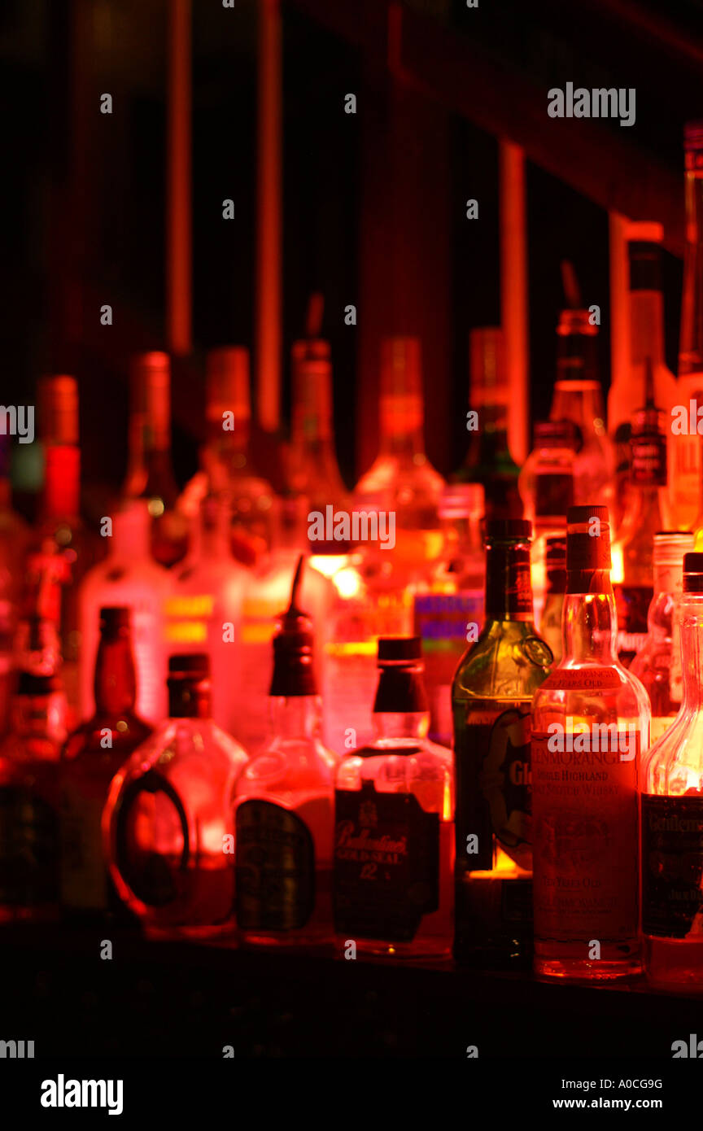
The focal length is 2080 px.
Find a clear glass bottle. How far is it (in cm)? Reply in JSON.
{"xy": [587, 777], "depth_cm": 125.3}
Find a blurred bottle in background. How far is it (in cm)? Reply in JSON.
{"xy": [154, 455], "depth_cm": 178.8}
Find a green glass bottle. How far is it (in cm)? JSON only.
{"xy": [496, 760], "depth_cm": 131.1}
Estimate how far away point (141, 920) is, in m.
1.474
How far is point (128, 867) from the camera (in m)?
1.466
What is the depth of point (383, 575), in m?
1.584
